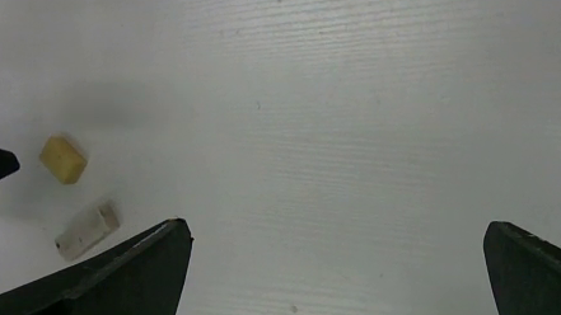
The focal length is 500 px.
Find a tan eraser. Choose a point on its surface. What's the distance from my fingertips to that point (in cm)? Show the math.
Where the fingertips would meet: pixel (334, 231), depth ~ 14.9 cm
Tan eraser: pixel (60, 156), depth ~ 37.4 cm
Forward = object depth - fingertip depth = 37.4 - 14.9 = 22.5 cm
Right of the fingertips ~ -20.6 cm
Down from the fingertips ~ -2.4 cm
Straight-line distance = sqrt(forward**2 + right**2 + down**2) = sqrt(22.5**2 + (-20.6)**2 + (-2.4)**2) = 30.6 cm
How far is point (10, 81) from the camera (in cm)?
40.9
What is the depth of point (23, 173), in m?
0.405
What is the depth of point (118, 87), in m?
0.366
